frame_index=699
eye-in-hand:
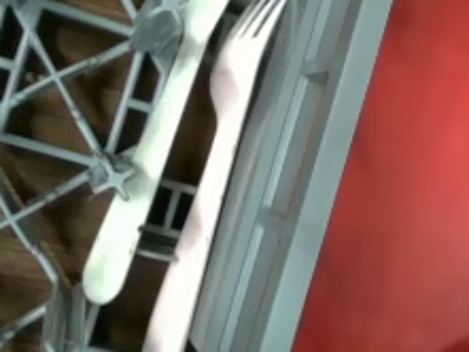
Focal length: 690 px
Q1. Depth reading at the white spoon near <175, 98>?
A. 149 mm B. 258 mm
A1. B. 258 mm

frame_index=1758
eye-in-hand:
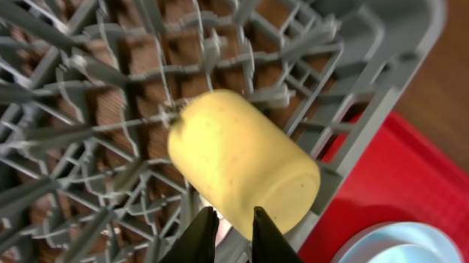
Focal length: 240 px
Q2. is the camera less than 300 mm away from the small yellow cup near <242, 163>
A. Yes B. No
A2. A. Yes

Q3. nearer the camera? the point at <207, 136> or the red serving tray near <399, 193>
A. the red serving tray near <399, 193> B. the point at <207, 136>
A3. B. the point at <207, 136>

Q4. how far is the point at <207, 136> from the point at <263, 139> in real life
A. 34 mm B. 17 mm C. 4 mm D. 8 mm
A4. A. 34 mm

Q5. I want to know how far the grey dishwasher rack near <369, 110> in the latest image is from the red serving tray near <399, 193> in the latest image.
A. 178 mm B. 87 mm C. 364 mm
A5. A. 178 mm

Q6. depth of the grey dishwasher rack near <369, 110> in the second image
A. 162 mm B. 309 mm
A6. A. 162 mm

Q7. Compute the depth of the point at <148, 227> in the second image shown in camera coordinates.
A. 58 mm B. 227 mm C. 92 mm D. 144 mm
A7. B. 227 mm

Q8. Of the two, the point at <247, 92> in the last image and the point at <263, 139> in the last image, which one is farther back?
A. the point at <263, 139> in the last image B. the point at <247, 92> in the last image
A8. B. the point at <247, 92> in the last image

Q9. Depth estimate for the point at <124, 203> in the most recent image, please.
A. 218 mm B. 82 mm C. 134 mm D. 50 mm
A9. A. 218 mm

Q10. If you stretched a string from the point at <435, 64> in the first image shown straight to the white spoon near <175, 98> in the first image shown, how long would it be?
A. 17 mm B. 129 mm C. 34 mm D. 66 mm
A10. B. 129 mm

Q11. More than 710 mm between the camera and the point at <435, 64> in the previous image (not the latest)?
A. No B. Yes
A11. A. No

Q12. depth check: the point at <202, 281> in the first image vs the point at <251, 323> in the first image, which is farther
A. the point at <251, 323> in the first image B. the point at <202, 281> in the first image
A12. B. the point at <202, 281> in the first image

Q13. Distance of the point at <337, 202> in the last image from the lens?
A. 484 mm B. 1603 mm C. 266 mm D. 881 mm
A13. C. 266 mm

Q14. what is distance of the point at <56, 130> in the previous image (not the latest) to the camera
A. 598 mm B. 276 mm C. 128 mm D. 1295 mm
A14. B. 276 mm

